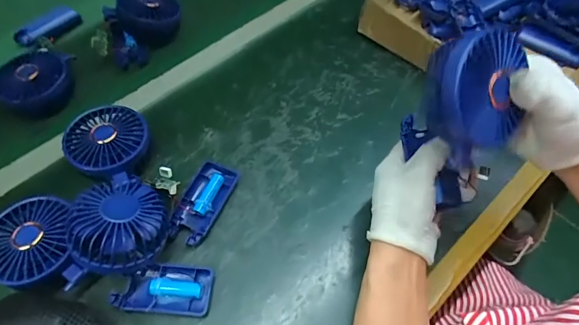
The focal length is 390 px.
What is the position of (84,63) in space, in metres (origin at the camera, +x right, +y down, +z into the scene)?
(-0.277, -0.134, 0.524)

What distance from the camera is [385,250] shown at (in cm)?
32.0

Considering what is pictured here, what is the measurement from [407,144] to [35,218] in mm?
369

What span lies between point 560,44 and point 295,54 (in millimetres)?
370

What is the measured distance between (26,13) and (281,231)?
68.0cm

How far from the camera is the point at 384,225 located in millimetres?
324

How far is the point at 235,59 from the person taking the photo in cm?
51.4

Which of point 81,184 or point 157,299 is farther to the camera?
point 81,184

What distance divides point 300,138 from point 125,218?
0.738 feet

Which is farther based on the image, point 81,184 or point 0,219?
point 81,184

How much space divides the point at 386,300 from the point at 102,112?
1.199 ft

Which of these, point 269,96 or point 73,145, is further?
point 269,96

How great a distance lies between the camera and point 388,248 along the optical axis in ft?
1.045

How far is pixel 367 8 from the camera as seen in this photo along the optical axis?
549mm

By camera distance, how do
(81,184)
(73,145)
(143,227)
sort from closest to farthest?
(143,227)
(73,145)
(81,184)

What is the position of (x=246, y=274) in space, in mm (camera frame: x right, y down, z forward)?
(-44, 113, 392)

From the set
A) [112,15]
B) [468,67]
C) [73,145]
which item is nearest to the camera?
[468,67]

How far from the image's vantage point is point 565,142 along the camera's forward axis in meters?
0.318

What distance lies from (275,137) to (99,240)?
0.747 ft

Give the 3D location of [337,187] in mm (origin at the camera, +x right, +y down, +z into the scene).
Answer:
(55, 28, 440)

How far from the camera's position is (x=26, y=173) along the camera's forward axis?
45.9 cm

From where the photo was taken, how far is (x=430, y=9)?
0.579 meters

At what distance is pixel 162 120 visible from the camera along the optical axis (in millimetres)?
473
